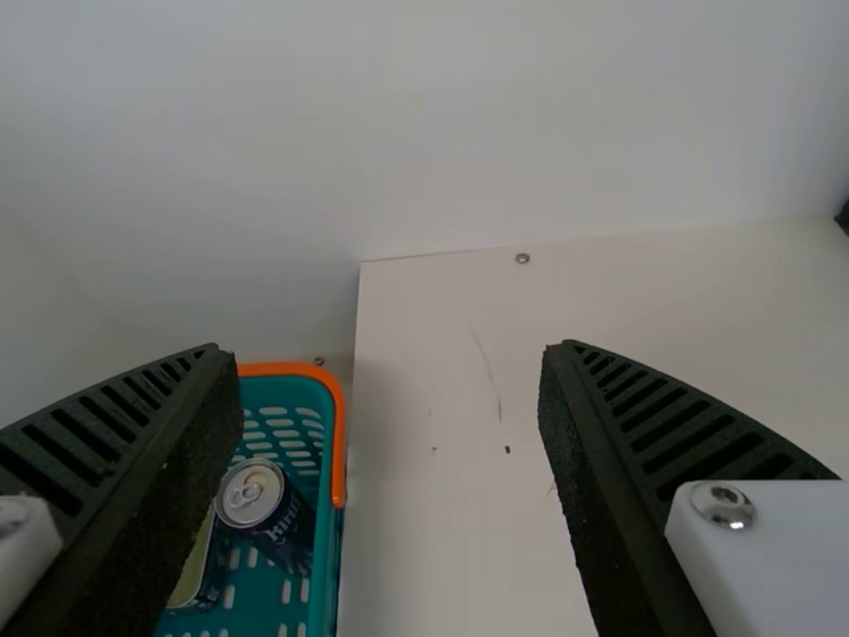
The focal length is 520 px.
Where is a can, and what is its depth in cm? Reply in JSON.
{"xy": [260, 504], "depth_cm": 39.0}
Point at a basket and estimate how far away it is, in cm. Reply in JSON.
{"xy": [293, 404], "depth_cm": 44.7}
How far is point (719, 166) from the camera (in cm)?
47.1
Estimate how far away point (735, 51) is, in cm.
39.4
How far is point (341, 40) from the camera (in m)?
0.384
